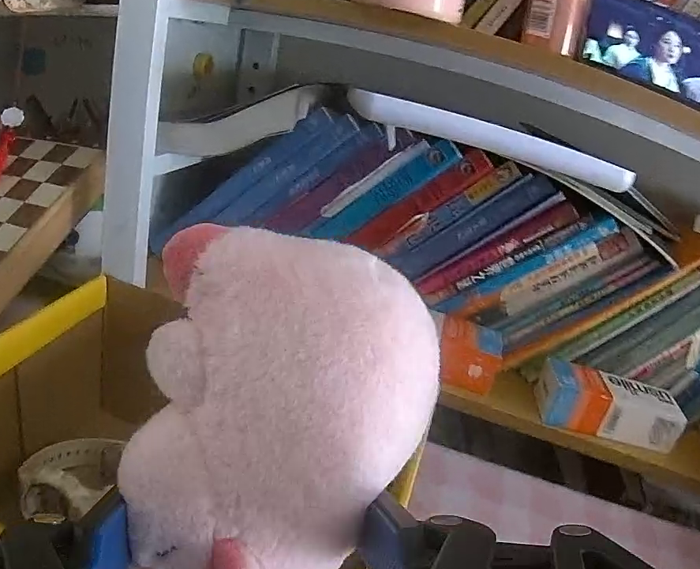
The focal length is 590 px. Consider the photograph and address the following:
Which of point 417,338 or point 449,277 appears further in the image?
point 449,277

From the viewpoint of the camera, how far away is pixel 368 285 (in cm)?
13.1

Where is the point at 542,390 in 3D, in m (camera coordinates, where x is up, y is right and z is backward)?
(-0.090, 0.175, -0.505)

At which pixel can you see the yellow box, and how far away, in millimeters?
(13, 345), 294 millimeters

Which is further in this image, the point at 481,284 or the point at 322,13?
the point at 481,284

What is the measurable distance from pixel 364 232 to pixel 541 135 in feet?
0.713

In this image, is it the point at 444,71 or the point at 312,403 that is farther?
the point at 444,71

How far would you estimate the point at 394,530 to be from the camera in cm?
10.1

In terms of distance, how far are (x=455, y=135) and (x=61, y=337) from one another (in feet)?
0.954

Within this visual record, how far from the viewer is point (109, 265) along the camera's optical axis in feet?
1.690

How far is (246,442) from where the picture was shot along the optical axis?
11.6cm

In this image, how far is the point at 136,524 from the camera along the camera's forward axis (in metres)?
0.112

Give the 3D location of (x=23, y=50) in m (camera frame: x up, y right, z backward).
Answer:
(0.387, -0.491, -0.773)

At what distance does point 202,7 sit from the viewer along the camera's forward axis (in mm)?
490

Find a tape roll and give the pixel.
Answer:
[68,472]

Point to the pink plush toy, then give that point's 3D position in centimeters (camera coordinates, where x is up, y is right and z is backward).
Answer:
(285,420), at (-2.8, -1.3, -11.7)

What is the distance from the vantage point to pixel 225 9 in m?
0.533

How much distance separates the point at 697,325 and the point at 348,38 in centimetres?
42.1

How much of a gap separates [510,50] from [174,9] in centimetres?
27.3

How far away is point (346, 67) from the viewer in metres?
0.676
